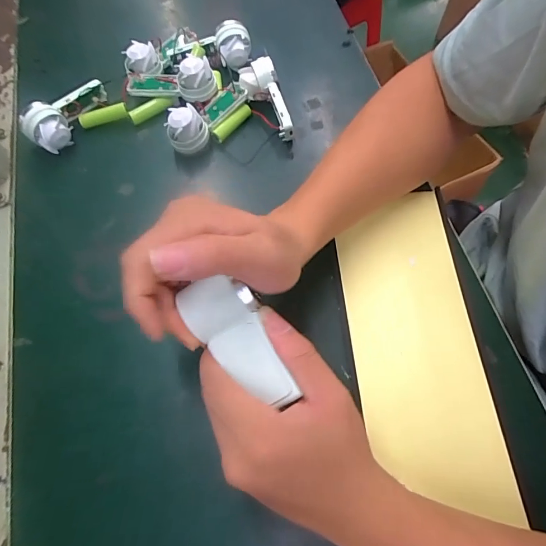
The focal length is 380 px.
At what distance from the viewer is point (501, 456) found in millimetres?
271

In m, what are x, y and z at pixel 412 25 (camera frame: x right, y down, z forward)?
(0.542, -0.964, 1.493)

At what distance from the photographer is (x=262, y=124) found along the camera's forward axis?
0.40 meters

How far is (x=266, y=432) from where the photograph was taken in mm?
199

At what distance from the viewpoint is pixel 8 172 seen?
1.246 feet

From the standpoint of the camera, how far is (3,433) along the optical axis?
0.976ft

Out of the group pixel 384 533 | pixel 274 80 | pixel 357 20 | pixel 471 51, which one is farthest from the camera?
pixel 357 20

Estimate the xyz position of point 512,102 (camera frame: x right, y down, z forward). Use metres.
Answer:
(0.168, -0.120, 0.269)

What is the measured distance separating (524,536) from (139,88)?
48.8 centimetres

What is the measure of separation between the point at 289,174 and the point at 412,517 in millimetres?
301

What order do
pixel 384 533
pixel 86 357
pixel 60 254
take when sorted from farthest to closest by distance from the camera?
pixel 60 254 > pixel 86 357 > pixel 384 533

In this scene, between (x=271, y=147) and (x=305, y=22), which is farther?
(x=305, y=22)

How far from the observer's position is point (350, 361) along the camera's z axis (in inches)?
12.25

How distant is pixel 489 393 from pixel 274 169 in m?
0.28

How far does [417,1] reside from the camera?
4.959 feet

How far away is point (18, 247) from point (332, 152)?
0.30 meters

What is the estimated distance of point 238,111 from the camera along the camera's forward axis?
15.63 inches

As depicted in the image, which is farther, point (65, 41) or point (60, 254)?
point (65, 41)

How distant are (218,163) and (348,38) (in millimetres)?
231

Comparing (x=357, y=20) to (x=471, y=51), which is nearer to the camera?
(x=471, y=51)

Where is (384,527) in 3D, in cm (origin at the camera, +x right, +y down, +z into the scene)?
(6.0, 13.6, 20.6)

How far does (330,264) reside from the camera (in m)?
0.34

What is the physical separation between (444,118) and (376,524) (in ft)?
0.97
